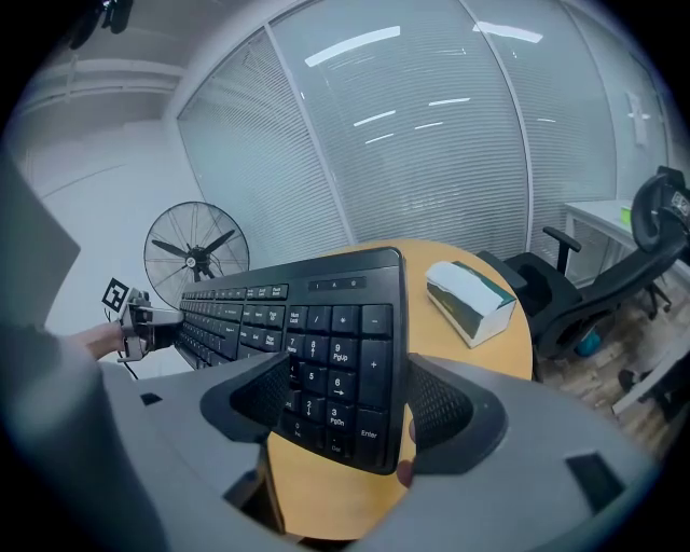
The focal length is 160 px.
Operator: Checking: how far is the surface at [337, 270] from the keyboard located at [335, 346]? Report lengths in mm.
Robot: About 50 millimetres, straight-line.
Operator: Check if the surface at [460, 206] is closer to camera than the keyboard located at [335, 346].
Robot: no
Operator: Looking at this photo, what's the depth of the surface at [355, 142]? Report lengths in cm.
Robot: 67.5 centimetres.
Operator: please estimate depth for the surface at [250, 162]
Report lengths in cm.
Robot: 82.6 centimetres from the camera.
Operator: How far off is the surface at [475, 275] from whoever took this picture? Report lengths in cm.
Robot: Approximately 22.6 centimetres.
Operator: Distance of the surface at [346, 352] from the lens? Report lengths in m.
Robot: Close to 0.095 metres.
